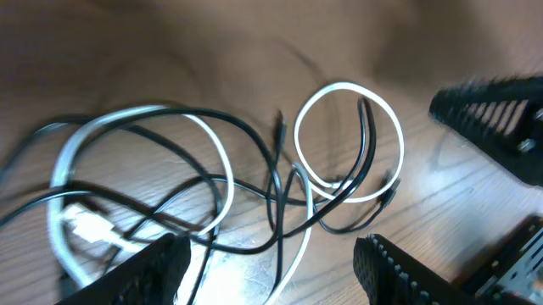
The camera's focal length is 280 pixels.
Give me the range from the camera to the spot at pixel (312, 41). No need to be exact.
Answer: 24 cm
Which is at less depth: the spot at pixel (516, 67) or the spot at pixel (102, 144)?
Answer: the spot at pixel (102, 144)
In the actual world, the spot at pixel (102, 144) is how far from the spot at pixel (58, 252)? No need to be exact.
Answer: 7 cm
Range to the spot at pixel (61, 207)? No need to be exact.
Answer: 17 cm
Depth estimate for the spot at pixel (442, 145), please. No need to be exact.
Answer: 32 cm
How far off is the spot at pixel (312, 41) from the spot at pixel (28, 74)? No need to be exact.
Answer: 20 cm
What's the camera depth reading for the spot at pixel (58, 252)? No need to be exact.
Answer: 17 cm
